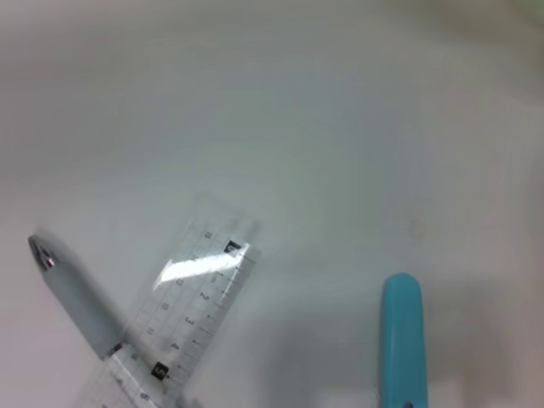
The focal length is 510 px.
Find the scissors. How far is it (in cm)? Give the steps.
Pixel: (401, 336)
Opposite edges: (380, 340), (423, 340)
Size in the image = 423 - 380 = 43 px
Real size ~ 1.6 cm
Depth = focal length * real size / size in the image = 510 * 1.6 / 43 = 19.0 cm
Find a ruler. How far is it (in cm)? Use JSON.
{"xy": [183, 310], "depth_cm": 19.6}
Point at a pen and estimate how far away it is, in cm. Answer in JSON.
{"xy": [72, 293], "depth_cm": 19.0}
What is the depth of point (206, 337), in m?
0.194
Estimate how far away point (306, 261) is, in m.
0.208
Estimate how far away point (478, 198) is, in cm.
22.1
